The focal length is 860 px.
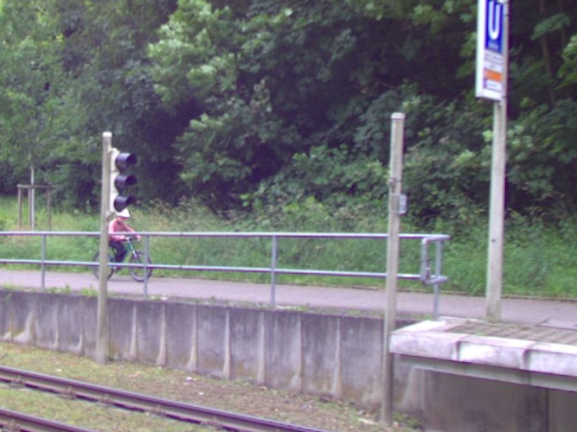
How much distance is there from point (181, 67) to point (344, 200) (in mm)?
3870

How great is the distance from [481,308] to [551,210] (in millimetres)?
5029

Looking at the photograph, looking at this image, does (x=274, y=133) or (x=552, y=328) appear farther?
(x=274, y=133)

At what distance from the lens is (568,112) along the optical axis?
46.8 feet

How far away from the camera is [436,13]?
14.4 metres

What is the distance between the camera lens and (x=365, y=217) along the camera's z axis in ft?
52.4

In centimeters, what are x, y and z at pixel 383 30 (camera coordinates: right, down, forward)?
(171, -341, 1704)

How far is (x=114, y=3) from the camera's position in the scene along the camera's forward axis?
1769 centimetres

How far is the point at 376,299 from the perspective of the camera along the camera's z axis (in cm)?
1251

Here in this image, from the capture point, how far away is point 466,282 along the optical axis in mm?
12848

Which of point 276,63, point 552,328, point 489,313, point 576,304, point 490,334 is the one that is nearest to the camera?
point 490,334

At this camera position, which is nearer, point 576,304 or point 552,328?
point 552,328

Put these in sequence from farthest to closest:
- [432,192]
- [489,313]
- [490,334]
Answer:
[432,192] → [489,313] → [490,334]

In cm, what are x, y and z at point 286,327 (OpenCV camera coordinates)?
(-6, 130, 1075)

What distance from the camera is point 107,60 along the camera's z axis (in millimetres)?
18337

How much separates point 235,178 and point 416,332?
25.1 feet

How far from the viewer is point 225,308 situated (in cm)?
1119

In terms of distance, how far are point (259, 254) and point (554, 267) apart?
4.63 m

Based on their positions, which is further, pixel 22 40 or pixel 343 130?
pixel 22 40

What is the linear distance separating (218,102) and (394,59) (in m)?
3.77

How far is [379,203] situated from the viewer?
1642 centimetres

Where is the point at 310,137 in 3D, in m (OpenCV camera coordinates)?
(0.43, -1.68, 19.55)

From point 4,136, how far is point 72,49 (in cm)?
486
